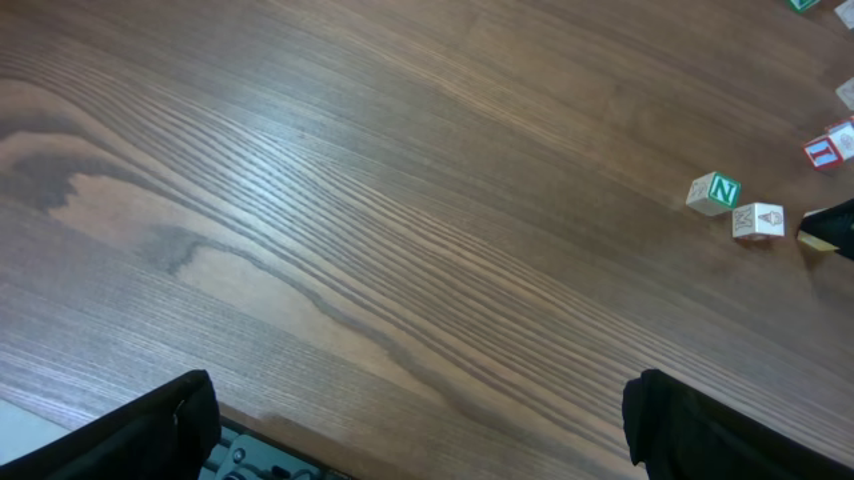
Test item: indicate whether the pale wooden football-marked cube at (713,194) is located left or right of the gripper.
right
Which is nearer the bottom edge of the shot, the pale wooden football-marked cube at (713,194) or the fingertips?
the fingertips
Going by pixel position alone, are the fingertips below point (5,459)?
no
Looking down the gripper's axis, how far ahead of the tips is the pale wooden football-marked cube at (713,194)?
31.7 centimeters
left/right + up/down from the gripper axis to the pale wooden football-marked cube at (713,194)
right: 27.1 centimeters, down: 6.7 centimeters
